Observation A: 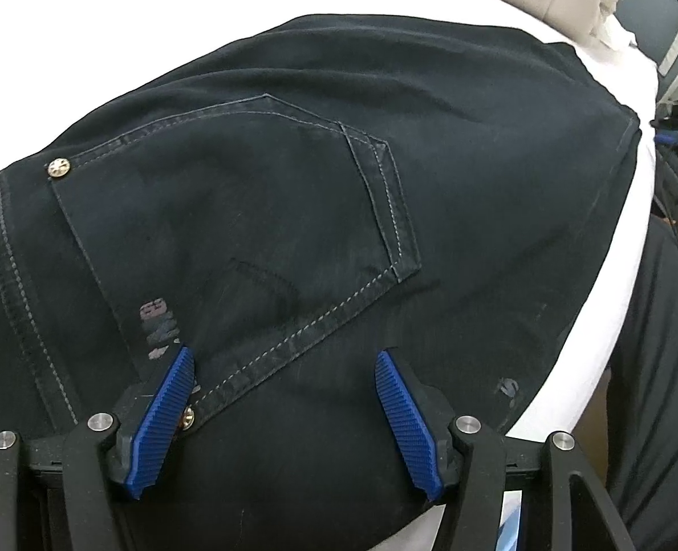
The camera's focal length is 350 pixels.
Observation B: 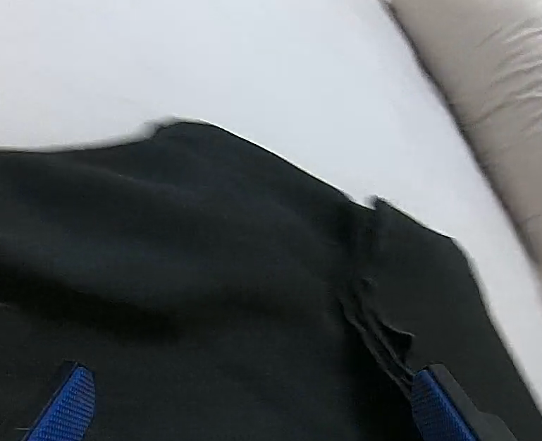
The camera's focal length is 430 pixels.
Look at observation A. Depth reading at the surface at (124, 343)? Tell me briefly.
Roughly 101 millimeters.

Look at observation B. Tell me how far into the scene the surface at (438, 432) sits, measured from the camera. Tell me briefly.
Depth: 88 millimeters.

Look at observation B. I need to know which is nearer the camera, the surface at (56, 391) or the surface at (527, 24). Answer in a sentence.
The surface at (56, 391) is closer to the camera.

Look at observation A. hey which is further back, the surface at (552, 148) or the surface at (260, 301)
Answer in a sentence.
The surface at (552, 148) is the more distant one.

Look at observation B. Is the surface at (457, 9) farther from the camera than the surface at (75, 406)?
Yes.

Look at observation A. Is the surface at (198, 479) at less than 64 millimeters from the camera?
No.

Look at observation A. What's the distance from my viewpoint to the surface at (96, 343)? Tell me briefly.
About 96 millimeters.

